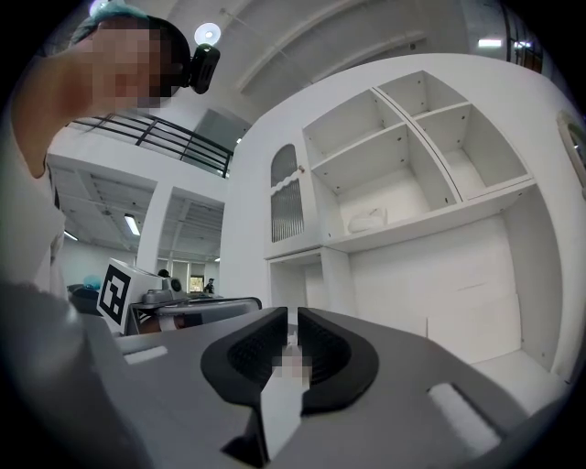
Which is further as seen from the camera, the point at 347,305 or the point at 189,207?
the point at 189,207

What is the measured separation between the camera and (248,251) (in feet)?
3.912

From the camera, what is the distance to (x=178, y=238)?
10.573ft

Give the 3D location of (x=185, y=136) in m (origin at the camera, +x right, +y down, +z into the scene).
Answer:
(-1.941, -1.778, 1.795)

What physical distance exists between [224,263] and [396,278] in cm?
162.6

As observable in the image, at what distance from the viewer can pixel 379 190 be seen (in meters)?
0.558

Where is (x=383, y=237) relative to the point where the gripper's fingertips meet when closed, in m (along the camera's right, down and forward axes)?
(0.286, -0.044, 0.280)

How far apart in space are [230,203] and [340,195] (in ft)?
5.096

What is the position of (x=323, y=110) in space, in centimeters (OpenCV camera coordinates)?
(24.7, -101.7, 89.3)

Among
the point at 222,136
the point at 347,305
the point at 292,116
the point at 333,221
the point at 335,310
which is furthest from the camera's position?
the point at 222,136

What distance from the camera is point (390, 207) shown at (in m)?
0.518

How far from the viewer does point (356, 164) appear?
49.7 cm

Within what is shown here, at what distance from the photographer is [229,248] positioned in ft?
4.917

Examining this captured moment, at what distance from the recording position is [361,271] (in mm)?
549

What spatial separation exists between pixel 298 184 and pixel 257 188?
88.6cm

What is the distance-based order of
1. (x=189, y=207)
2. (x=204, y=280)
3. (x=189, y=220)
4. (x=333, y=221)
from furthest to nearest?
(x=204, y=280) > (x=189, y=220) > (x=189, y=207) > (x=333, y=221)

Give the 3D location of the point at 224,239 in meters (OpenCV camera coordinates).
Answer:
(-0.869, 0.060, 1.650)

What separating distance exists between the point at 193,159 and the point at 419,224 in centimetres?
284.6

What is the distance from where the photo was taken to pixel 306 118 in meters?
1.024

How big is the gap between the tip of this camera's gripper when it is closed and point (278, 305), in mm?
521

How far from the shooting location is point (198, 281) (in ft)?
17.333

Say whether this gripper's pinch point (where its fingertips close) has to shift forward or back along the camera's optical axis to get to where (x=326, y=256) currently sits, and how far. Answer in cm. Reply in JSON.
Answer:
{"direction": "forward", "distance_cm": 32.3}

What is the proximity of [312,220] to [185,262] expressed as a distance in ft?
21.848

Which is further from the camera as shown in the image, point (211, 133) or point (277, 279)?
point (211, 133)

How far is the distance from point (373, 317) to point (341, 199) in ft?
1.865

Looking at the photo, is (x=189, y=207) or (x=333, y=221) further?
(x=189, y=207)

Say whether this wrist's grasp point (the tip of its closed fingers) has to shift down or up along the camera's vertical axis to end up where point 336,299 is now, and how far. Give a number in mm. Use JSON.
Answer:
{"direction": "down", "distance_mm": 156}
